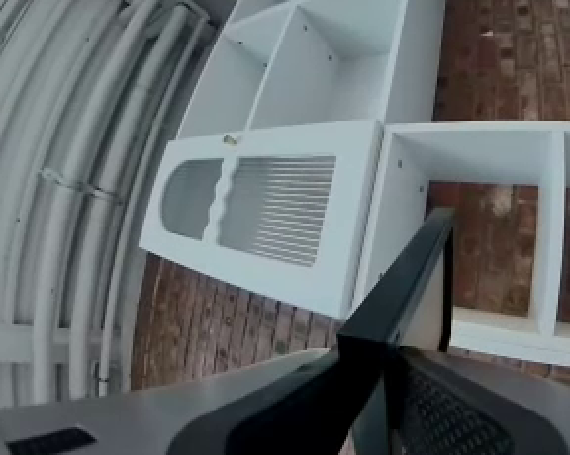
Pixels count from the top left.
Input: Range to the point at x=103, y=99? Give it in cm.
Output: 117.5
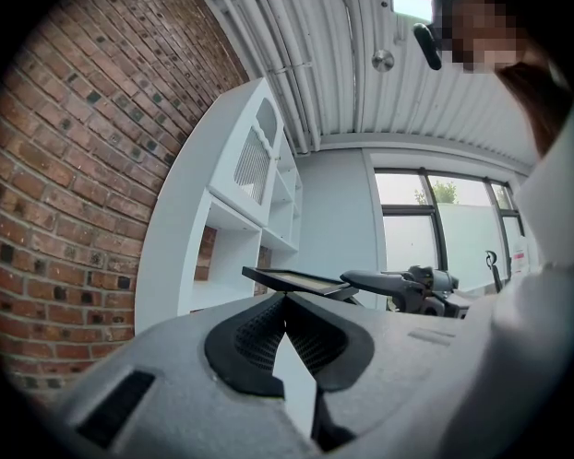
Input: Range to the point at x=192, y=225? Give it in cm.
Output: 25.0
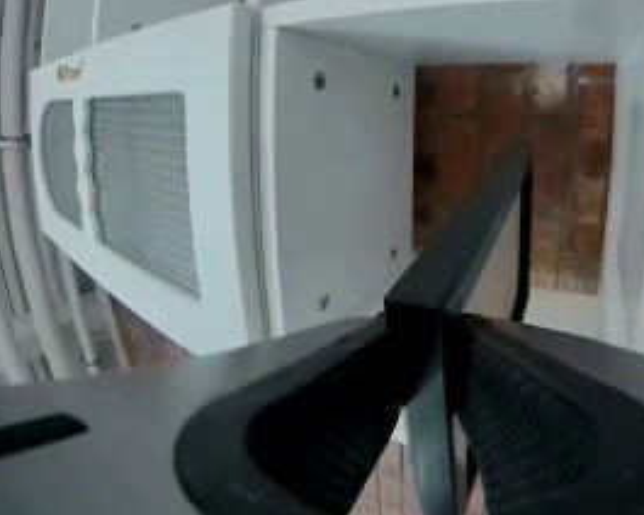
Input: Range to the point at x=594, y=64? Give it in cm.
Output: 30.7
